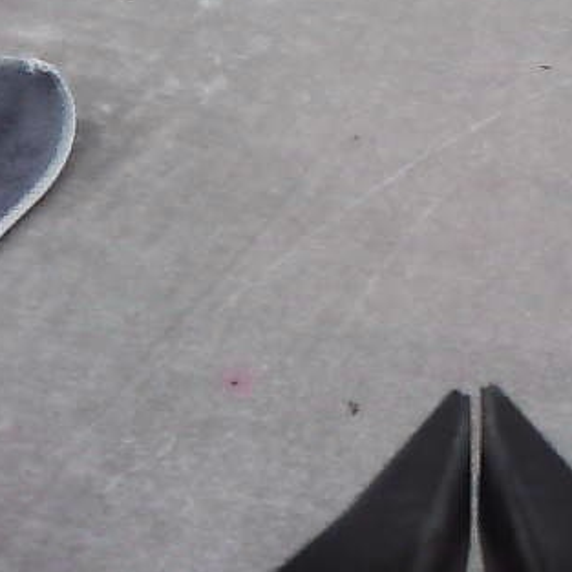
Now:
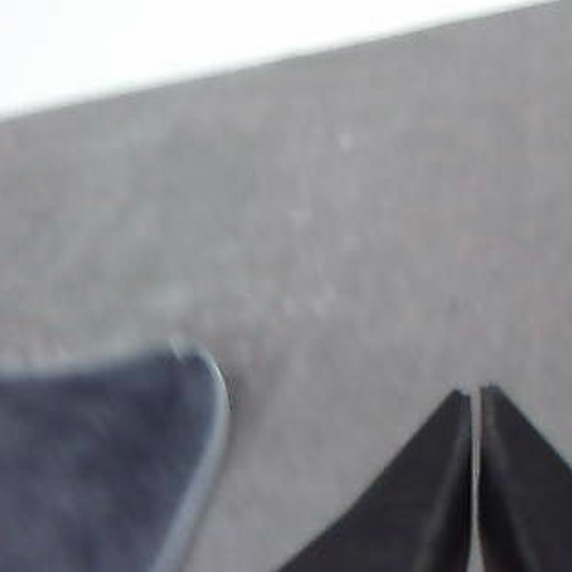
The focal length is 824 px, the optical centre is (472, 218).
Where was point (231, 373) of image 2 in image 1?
[84, 122]
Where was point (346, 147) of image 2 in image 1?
out of view
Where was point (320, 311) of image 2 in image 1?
[206, 96]
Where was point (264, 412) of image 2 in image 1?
[112, 170]
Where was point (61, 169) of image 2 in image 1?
out of view
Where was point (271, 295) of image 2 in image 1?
[154, 63]
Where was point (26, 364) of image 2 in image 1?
out of view
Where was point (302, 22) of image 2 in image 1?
out of view
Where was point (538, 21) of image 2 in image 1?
out of view
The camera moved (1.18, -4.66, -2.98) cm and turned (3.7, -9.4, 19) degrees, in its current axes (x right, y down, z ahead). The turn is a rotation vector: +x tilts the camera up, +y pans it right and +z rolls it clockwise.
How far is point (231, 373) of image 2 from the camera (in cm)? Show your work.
Same point in image 1: (84, 122)
Lens distortion: small
Without the rotation = (84, 122) rotated by (-3.7, 9.4, -19) degrees = (236, 281)
Parallax in y = 281 - 373 = -92 px
Pixels from centre = 281 - 218 = 63 px
Depth = (focal length × move down - pixels from centre × move ahead) / parallax = (824 × (-4.66) - 63 × (-2.98)) / (-92) = (-3839.84 - (-187.74)) / (-92) = -3652.1 / (-92) = 39.7 cm
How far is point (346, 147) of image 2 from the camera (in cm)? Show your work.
Same point in image 1: out of view, so can't triangulate
Depth ≈ 56.7 cm
